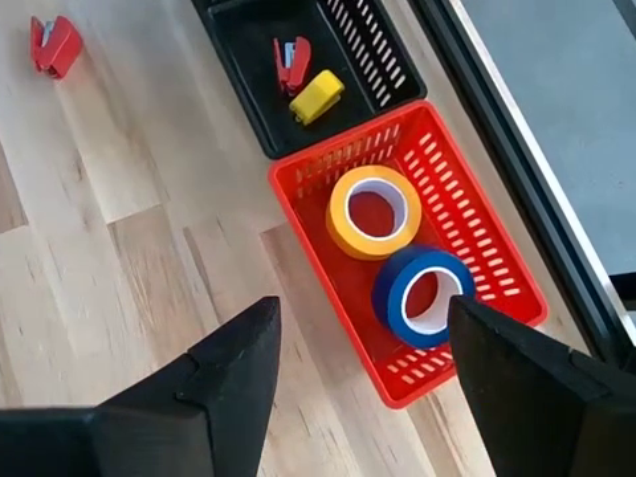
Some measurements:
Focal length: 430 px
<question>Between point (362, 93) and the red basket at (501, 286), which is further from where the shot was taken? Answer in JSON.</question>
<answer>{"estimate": "point (362, 93)"}</answer>
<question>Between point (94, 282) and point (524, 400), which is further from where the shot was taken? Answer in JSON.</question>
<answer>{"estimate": "point (94, 282)"}</answer>
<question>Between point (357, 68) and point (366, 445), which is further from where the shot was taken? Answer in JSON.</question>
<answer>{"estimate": "point (357, 68)"}</answer>
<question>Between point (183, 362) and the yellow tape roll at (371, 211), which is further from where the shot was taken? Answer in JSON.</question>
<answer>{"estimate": "yellow tape roll at (371, 211)"}</answer>
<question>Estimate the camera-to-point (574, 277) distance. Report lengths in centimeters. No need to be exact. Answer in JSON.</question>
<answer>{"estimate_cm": 30}</answer>
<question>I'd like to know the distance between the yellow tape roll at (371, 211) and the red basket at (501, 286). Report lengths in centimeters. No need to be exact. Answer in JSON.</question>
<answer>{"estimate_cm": 10}</answer>
